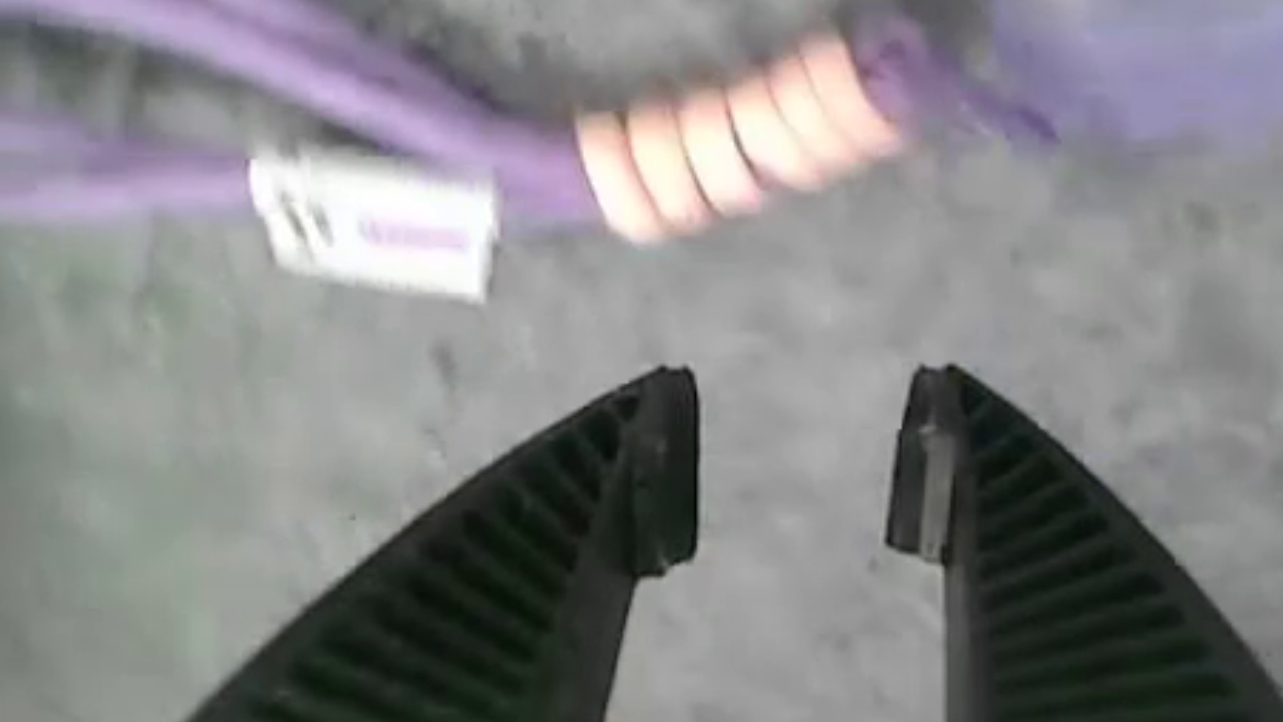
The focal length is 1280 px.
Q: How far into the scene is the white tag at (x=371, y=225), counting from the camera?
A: It's 17.2 centimeters away.
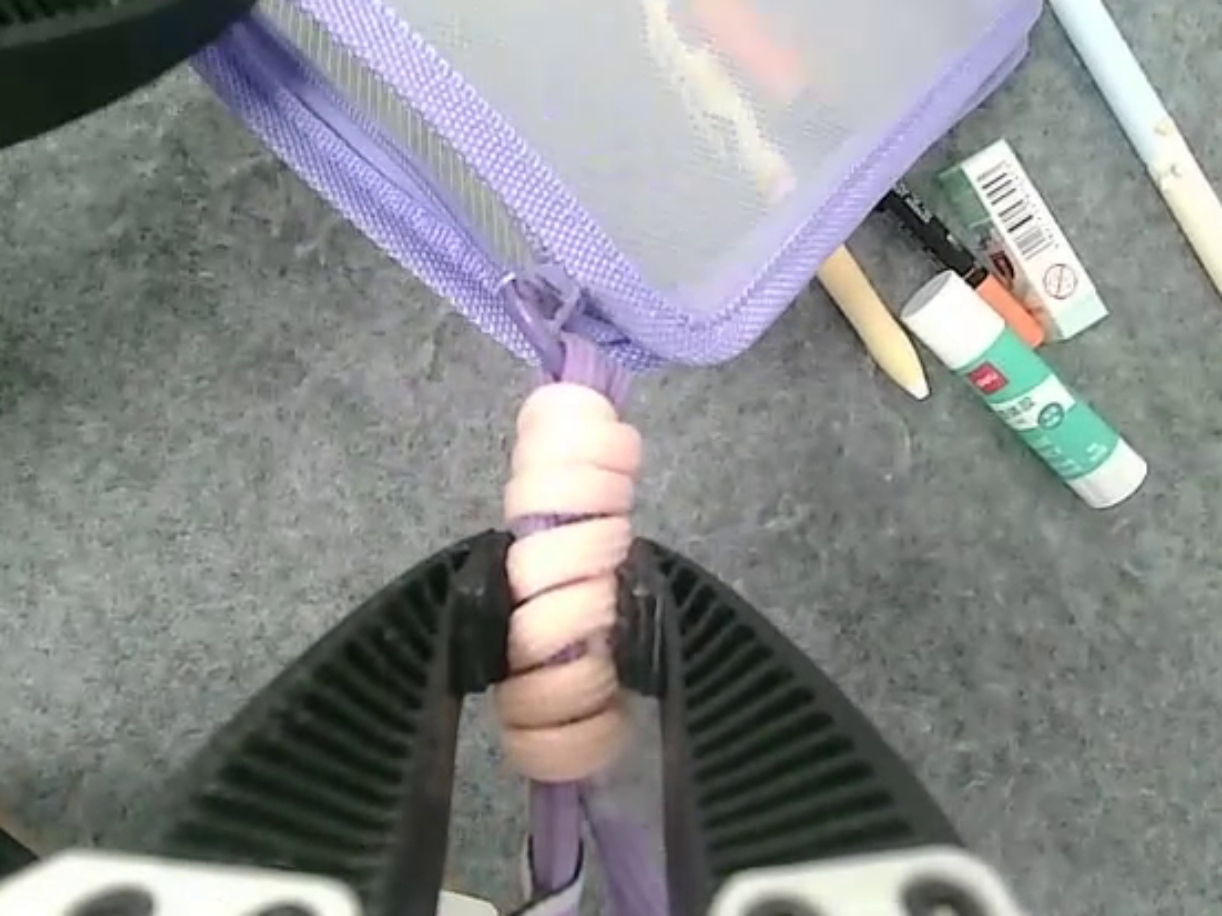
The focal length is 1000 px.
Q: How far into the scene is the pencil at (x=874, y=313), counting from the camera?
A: It's 28.3 centimeters away.
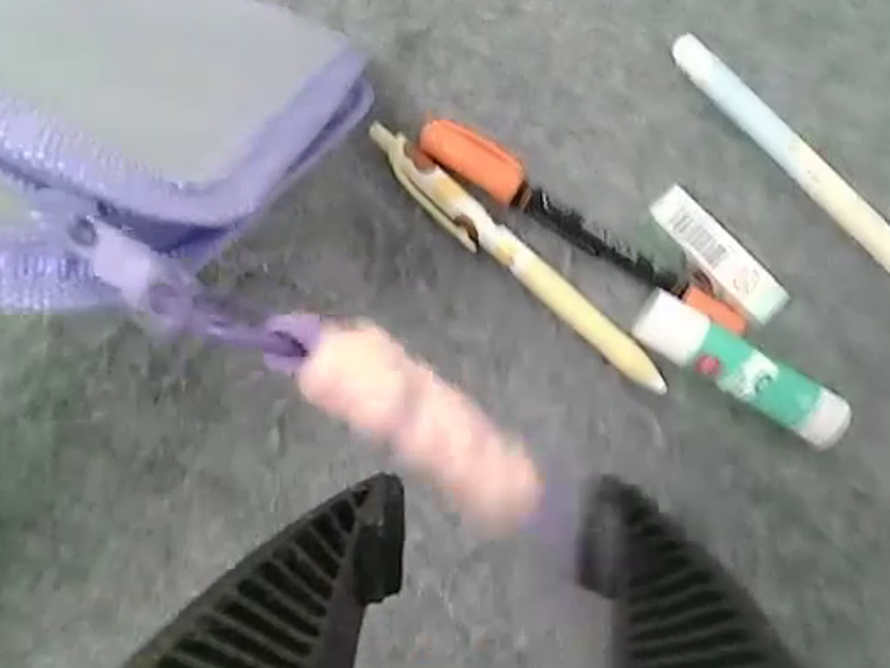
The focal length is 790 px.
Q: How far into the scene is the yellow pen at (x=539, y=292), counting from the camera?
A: It's 29.2 centimeters away.
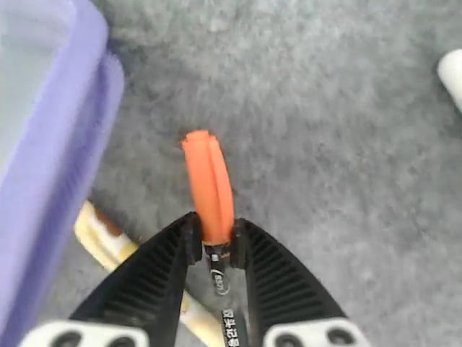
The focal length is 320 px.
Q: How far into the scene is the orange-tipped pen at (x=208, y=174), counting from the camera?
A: It's 11.7 centimeters away.
